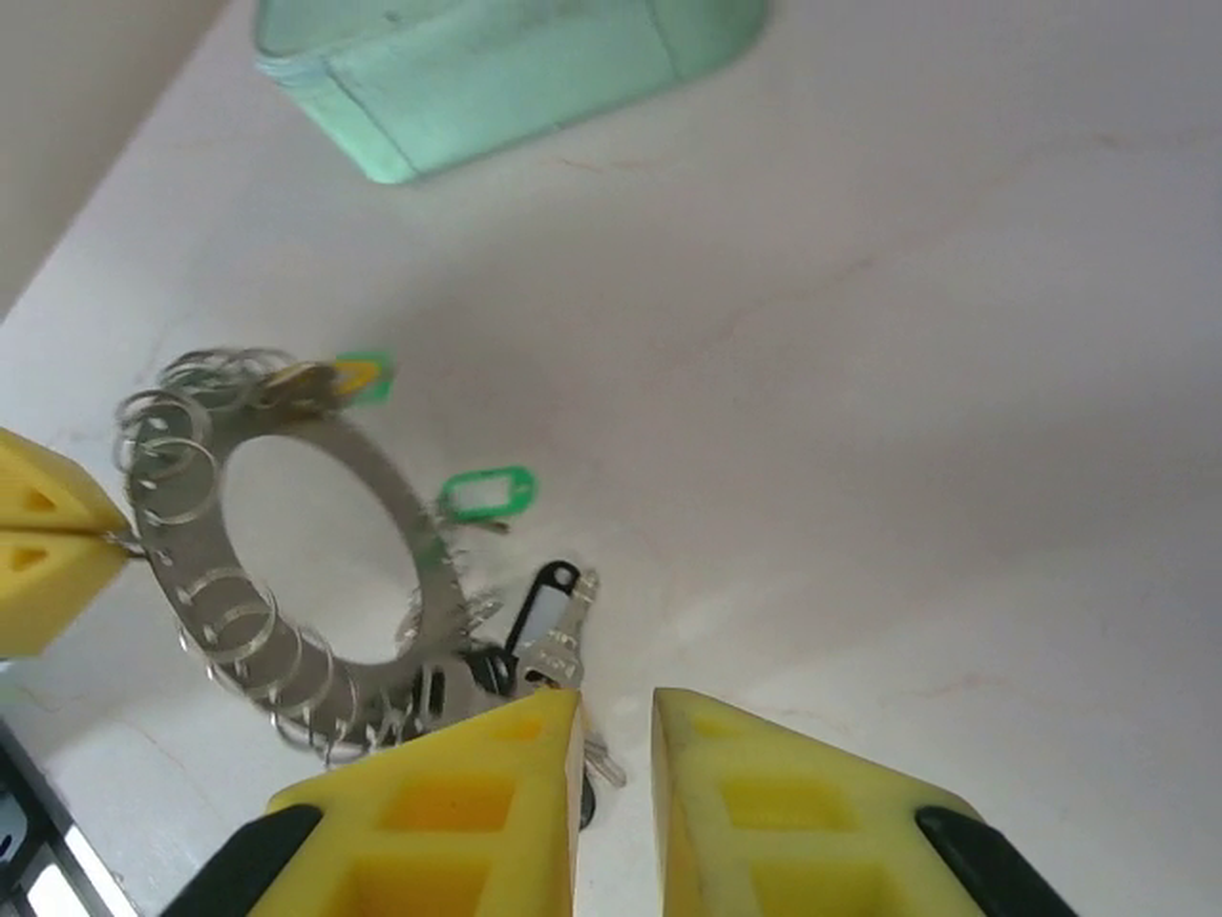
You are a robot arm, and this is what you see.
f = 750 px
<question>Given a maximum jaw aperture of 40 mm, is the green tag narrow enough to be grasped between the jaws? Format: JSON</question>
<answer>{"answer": true}</answer>
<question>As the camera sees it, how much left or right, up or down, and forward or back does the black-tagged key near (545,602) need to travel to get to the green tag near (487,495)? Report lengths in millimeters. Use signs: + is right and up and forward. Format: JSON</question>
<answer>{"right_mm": -28, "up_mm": 41, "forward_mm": 34}</answer>
